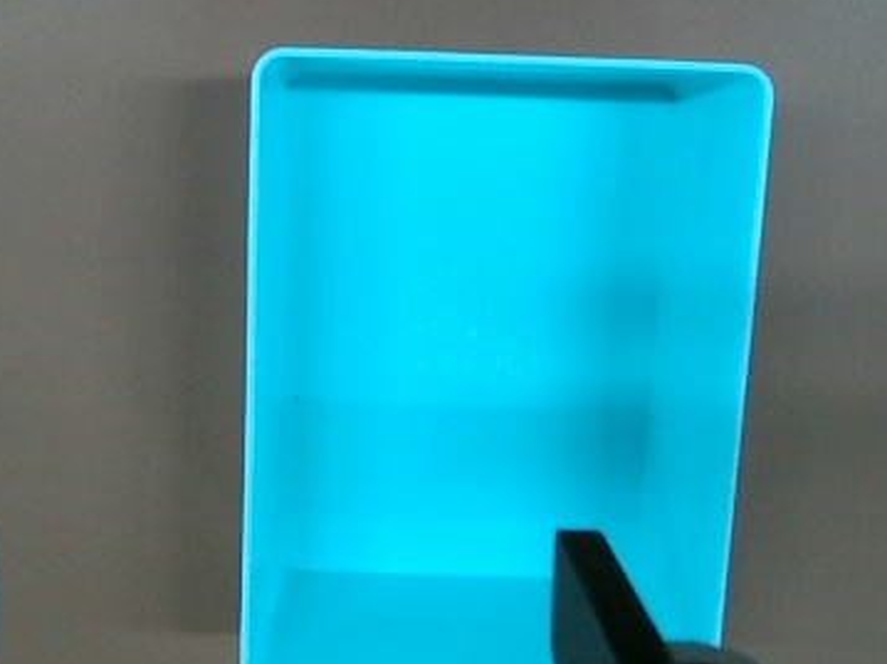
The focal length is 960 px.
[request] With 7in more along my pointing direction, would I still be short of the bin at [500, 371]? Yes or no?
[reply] yes
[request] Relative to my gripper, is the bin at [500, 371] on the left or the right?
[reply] right
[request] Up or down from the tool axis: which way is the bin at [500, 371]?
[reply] down
